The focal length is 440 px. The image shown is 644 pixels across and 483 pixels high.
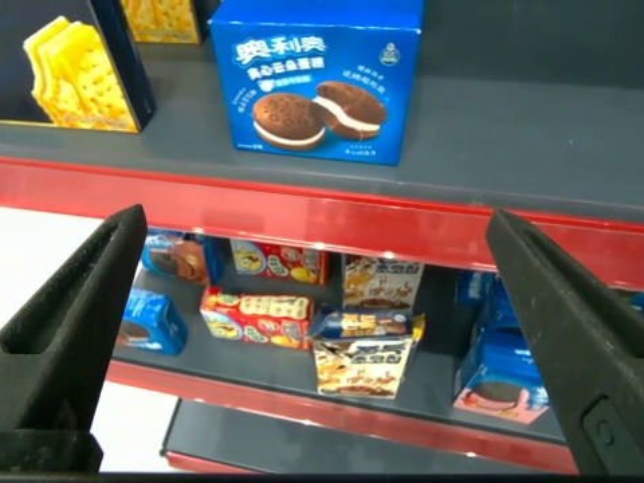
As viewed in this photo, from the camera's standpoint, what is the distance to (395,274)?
0.587 metres

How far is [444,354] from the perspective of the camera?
0.616 meters

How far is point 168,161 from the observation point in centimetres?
25.6

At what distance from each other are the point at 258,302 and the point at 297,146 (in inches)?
13.53

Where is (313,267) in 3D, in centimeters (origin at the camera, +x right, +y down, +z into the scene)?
(-1.4, 3.9, 65.2)

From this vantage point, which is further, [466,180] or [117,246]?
[466,180]

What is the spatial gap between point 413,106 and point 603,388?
24.8 cm

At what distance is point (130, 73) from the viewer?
263mm

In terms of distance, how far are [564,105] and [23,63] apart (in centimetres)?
34.7

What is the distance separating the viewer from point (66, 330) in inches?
3.10

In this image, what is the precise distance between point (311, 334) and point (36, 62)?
0.353 meters

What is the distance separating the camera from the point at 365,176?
246 mm

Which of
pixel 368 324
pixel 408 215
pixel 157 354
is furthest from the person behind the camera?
pixel 157 354

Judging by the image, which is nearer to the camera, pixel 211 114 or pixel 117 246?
pixel 117 246

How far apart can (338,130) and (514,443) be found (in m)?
0.498

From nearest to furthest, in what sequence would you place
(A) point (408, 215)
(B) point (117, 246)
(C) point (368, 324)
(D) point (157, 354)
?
1. (B) point (117, 246)
2. (A) point (408, 215)
3. (C) point (368, 324)
4. (D) point (157, 354)

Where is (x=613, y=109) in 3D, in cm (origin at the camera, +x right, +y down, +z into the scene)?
(19.1, -8.7, 30.6)

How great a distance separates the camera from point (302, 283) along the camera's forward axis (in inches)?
26.58

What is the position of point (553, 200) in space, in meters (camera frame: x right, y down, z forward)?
(0.121, -0.021, 0.242)

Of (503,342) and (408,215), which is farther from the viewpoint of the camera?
(503,342)

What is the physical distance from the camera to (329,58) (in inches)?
8.28

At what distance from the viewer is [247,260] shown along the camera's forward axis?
670 millimetres

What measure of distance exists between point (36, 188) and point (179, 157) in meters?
0.099
